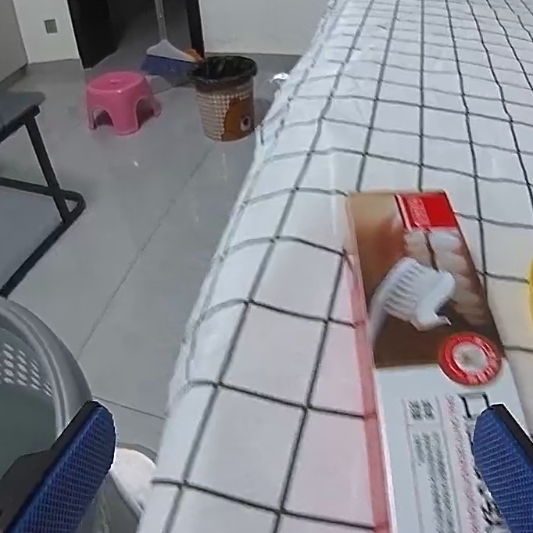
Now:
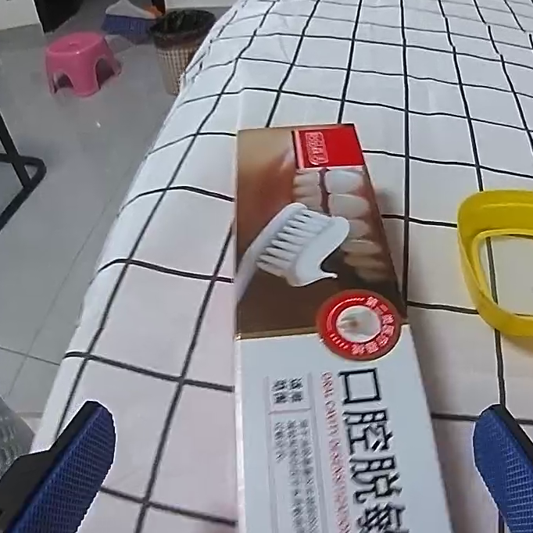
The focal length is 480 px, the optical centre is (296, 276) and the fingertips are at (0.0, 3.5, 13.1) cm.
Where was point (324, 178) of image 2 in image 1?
[428, 238]
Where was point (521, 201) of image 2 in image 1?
out of view
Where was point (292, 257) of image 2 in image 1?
[413, 304]
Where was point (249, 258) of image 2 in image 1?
[377, 303]
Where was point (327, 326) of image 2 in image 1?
[447, 360]
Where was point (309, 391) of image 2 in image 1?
[438, 410]
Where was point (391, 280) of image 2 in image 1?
[490, 325]
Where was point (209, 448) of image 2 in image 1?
[332, 464]
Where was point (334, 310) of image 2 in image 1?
[451, 347]
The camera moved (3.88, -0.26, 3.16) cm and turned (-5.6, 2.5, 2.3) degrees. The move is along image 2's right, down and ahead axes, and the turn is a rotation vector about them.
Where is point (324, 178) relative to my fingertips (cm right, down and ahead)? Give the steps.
In image 1: (428, 238)
Lens distortion: small
Corrected for the turn = (428, 238) rotated by (5.6, -2.5, -2.3) degrees = (405, 186)
Parallax in x = 405 - 324 = 81 px
Pixels from centre = 405 - 296 = 109 px
Depth = (focal length × move right - pixels from centre × move ahead) / parallax = (480 × 3.88 - 109 × 3.16) / 81 = (1862.4 - 344.44) / 81 = 1517.96 / 81 = 18.7 cm
Right of the camera = (x - centre x) × depth / focal length = (324 - 296) × 18.7 / 480 = 1.1 cm
Down from the camera = (y - centre y) × depth / focal length = (178 - 276) × 18.7 / 480 = -3.8 cm
Offset = (right, down, depth) - fingertips = (1.1, -3.8, 18.7) - (0.0, 3.5, 13.1) = (1.1, -7.3, 5.6) cm
Between the fingers? no
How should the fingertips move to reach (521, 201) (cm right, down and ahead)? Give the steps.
In image 1: out of view, so can't triangulate
Estimated depth ≈ 20.1 cm
Right of the camera ≈ 10.3 cm
Down from the camera ≈ -3.4 cm
Offset = (right, down, depth) - fingertips = (10.3, -3.4, 20.1) - (0.0, 3.5, 13.1) = (10.3, -6.9, 7.0) cm
Between the fingers? no
